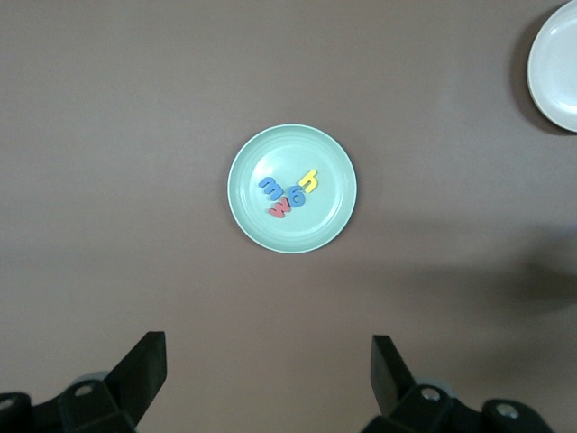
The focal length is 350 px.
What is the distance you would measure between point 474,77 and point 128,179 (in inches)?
22.63

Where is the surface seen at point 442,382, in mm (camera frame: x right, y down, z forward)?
(261, 280, 601)

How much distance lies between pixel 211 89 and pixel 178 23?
0.366ft

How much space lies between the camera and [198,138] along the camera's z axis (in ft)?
1.83

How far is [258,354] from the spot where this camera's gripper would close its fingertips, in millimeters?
470

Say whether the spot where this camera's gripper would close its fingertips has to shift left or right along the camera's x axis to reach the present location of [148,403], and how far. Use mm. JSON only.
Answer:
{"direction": "left", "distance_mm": 45}

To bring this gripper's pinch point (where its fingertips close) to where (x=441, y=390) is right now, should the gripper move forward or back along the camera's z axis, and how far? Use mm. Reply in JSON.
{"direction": "back", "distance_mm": 58}

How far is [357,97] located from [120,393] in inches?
20.67

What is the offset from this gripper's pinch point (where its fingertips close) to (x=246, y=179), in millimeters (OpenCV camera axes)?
(-61, -128, 391)

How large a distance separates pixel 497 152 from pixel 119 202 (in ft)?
2.02

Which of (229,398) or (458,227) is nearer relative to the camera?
(458,227)

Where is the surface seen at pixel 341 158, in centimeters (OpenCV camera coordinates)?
(7.7, -9.5, 53.9)

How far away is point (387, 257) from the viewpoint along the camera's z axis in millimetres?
576

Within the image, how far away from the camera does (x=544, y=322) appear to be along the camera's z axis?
58.7cm

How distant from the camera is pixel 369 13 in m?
0.53

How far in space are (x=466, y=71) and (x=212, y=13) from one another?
40.5 centimetres

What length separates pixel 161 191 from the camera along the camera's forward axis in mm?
569

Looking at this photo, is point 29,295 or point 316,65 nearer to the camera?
point 316,65

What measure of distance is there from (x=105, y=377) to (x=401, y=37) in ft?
1.92

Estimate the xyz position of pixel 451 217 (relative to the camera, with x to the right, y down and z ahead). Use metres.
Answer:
(0.260, -0.004, 0.567)

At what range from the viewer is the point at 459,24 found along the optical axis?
533 mm

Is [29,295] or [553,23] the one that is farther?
[29,295]

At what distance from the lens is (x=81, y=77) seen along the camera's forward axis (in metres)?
0.55

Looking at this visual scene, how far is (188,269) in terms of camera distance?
58.4 centimetres

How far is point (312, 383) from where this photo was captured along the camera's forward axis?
605 millimetres
